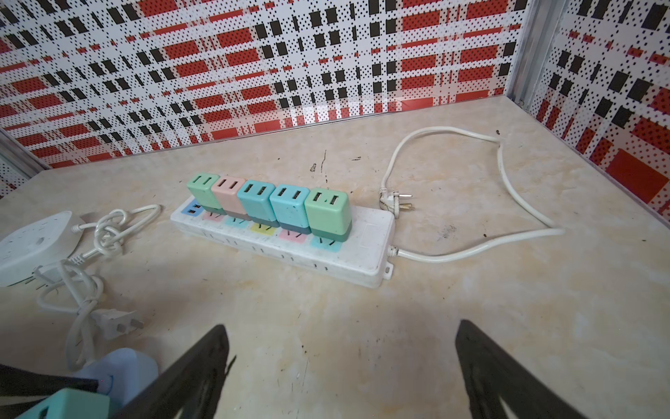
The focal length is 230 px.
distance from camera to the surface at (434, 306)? ~0.219 metres
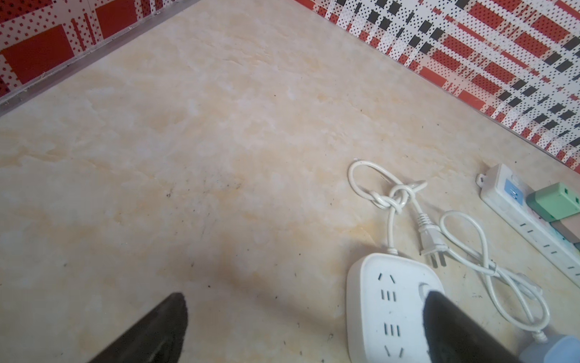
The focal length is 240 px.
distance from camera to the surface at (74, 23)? ~0.304 metres
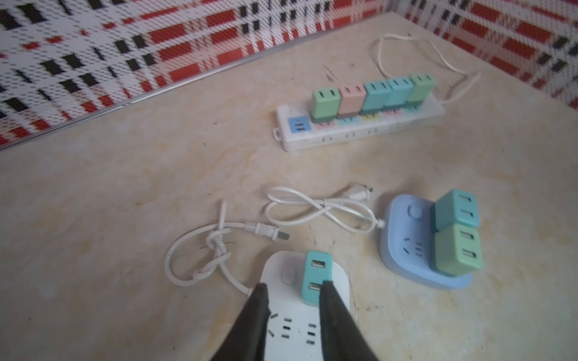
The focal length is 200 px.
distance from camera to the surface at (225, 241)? ~0.271 metres
